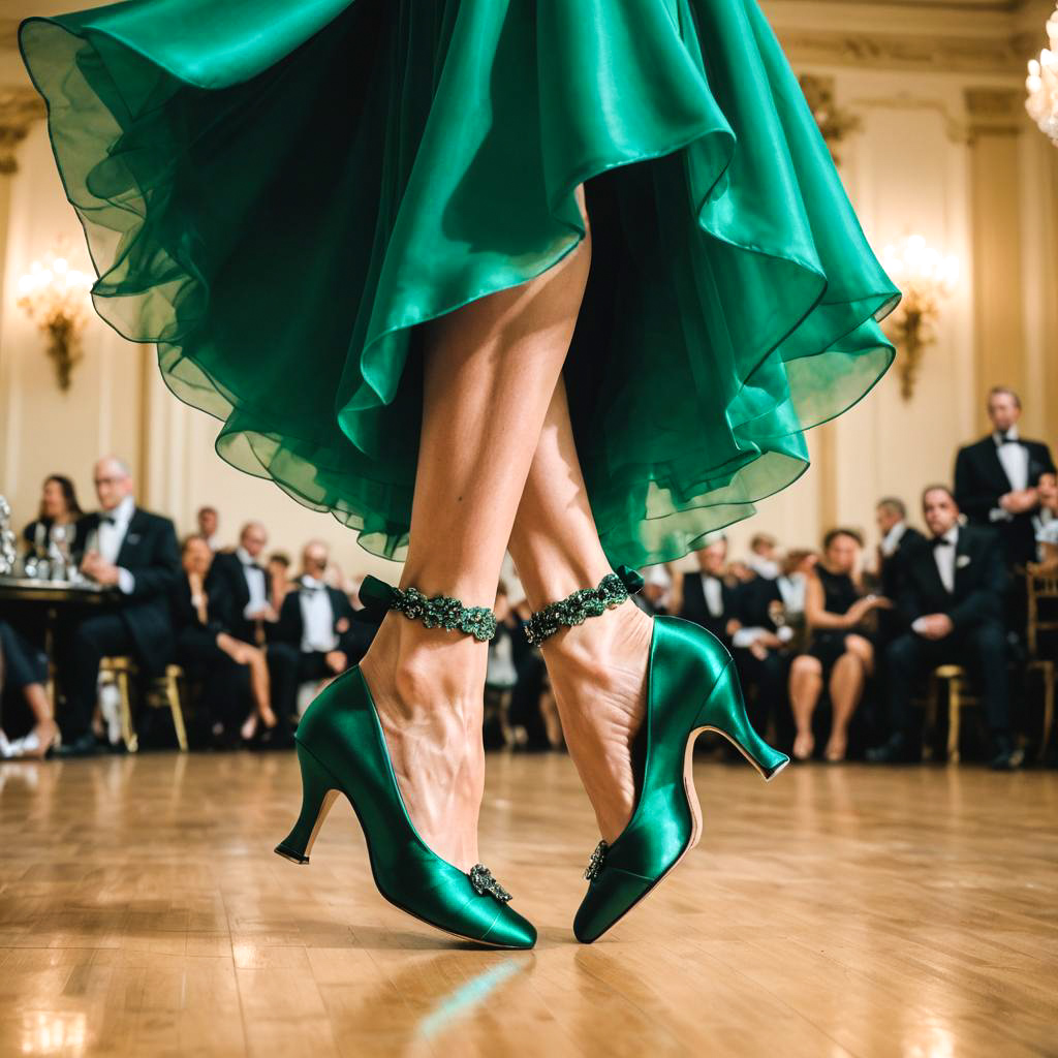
Q1. Compute the depth of the spot at <426, 68> in camera coordinates. Tell me briefly.
A1. About 1.4 meters from the camera.

Q2. Camera distance of the emerald green shoe seen at <665, 769>? Tell me briefly.
A2. 1.4 meters.

Q3. What's the z-distance of the green satin high heel shoe seen at <383, 809> from the camera? Tell me briefly.
A3. Close to 1.3 meters.

Q4. How far into the scene is the spot at <338, 485>, counting from the camera? Tell me briefly.
A4. Roughly 1.6 meters.

Q5. Let me know the depth of the spot at <709, 674>. Answer in a sentence.
A5. The spot at <709, 674> sits about 1.4 meters away.

